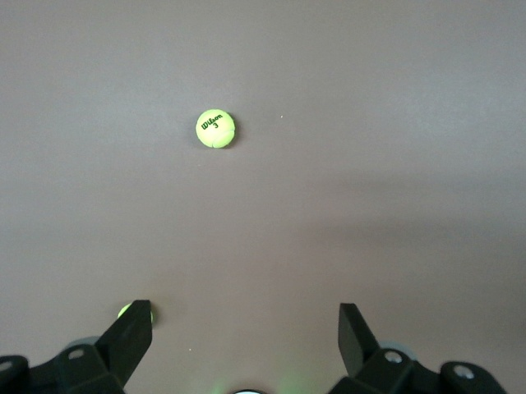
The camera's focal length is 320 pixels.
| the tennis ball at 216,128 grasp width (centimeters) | 7.0 |
